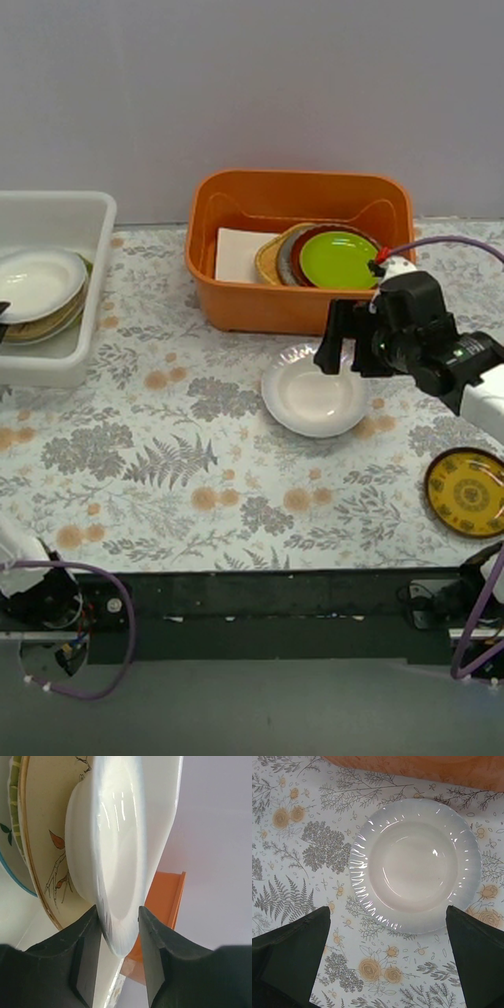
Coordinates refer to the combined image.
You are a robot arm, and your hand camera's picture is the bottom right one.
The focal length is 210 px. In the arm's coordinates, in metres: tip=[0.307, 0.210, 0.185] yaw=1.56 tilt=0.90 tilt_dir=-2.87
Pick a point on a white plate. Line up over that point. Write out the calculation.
White plate: at (415, 864)
Where the gripper would land: (426, 895)
Gap right in the picture ≈ -0.016 m
Gap up in the picture ≈ 0.045 m
Picture right, in the arm's axes = (cos(yaw), sin(yaw)) = (cos(1.56), sin(1.56)) = (0.011, 1.000)
Picture up, in the arm's axes = (-sin(yaw), cos(yaw)) = (-1.000, 0.011)
Move = gap right × picture right + gap up × picture up = -0.016 × (0.011, 1.000) + 0.045 × (-1.000, 0.011) = (-0.045, -0.016) m
Target = tip + move = (0.307, 0.210) + (-0.045, -0.016) = (0.262, 0.194) m
Length of the move = √((-0.045)² + (-0.016)²) = 0.048 m
Already lined up (within 0.02 m)? 0.048 ≥ 0.02, so no
